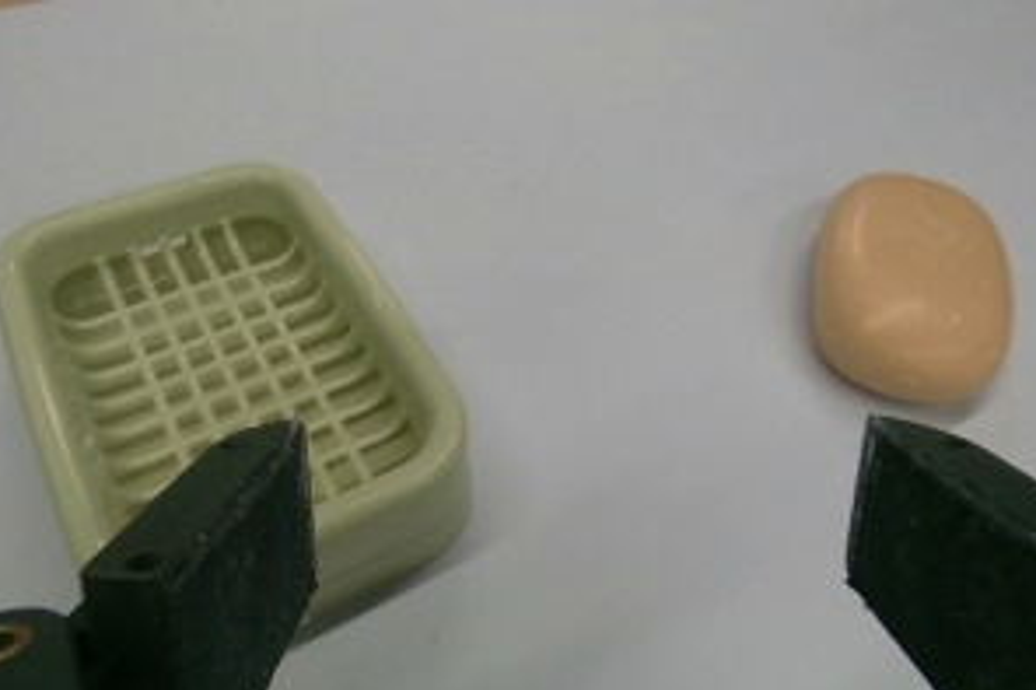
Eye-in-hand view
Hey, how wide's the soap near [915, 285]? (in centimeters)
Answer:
5.8 centimeters
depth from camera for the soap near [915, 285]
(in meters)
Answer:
0.218 meters
